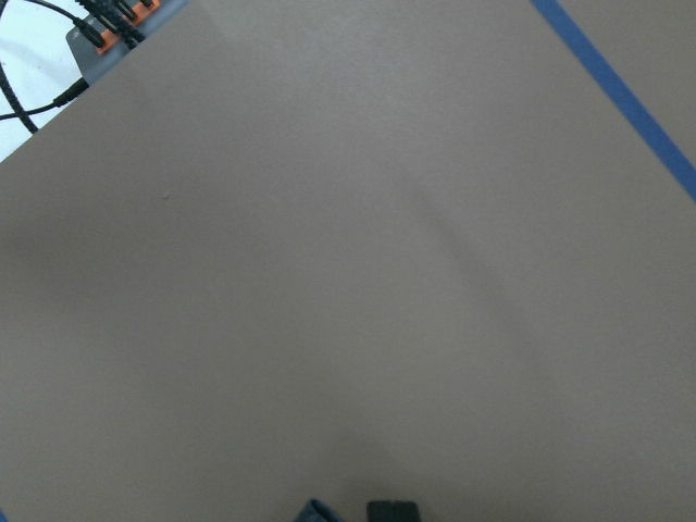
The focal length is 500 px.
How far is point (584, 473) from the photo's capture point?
0.239m

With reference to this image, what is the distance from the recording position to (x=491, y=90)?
0.257 meters

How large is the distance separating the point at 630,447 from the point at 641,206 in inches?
4.57

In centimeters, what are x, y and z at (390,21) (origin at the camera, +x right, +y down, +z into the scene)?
(2.2, -12.6, 26.5)

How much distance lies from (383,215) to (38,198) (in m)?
0.195

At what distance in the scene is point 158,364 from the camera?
0.884 ft

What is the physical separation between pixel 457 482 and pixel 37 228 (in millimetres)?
262

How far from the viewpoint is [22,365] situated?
0.279m

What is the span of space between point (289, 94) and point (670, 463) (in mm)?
263

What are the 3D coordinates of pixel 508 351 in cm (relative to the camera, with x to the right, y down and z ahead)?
(7.8, 4.5, 24.7)

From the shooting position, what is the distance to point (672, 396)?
238mm

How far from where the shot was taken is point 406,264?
25.6 cm

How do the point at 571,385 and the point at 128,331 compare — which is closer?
the point at 571,385

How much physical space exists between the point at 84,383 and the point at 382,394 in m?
0.163

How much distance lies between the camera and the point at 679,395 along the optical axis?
0.780 feet

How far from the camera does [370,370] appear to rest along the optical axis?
25.2 cm

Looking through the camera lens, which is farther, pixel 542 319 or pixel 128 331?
pixel 128 331

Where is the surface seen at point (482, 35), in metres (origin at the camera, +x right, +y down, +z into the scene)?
(0.069, -0.116, 0.259)

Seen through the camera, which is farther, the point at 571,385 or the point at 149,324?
the point at 149,324

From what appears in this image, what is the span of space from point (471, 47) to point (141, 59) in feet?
0.591

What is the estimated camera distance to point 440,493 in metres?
0.242
